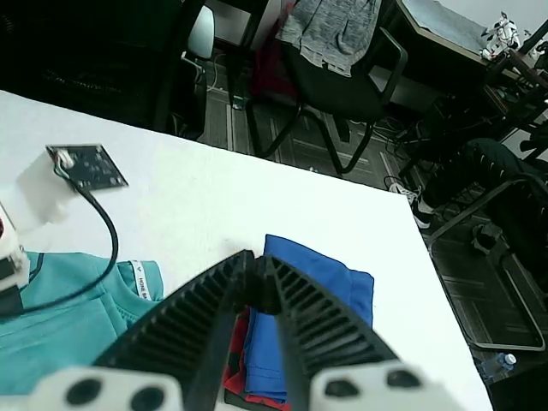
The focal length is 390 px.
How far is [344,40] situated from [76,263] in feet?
5.588

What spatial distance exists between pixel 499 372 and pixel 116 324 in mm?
1694

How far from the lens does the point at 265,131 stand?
1.849 m

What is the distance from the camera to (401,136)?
2.385 meters

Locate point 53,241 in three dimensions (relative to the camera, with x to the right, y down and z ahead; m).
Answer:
(-0.242, 0.037, 0.409)

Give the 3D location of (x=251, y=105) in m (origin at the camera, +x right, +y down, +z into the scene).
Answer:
(-0.158, -0.504, 1.941)

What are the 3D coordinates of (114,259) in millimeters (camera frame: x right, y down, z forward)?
(-174, 55, 400)

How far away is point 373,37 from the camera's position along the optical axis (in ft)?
6.048

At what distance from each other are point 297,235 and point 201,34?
0.606 metres

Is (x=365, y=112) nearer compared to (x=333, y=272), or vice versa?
(x=333, y=272)

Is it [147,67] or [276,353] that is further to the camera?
[147,67]

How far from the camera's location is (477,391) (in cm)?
50.5

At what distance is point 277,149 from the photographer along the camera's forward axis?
6.034 feet

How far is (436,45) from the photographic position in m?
1.864

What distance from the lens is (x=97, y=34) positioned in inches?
28.74

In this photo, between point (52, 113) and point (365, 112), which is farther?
point (365, 112)

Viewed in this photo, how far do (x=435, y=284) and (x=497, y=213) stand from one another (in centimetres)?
125.9

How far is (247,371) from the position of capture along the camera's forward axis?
0.360 meters

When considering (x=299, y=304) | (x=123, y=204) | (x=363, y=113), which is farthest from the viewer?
(x=363, y=113)

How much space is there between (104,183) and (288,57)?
5.132ft

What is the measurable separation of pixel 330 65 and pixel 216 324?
1816mm

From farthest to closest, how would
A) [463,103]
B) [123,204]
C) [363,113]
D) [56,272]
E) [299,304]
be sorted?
[463,103], [363,113], [123,204], [56,272], [299,304]

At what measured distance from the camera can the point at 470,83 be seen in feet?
6.664
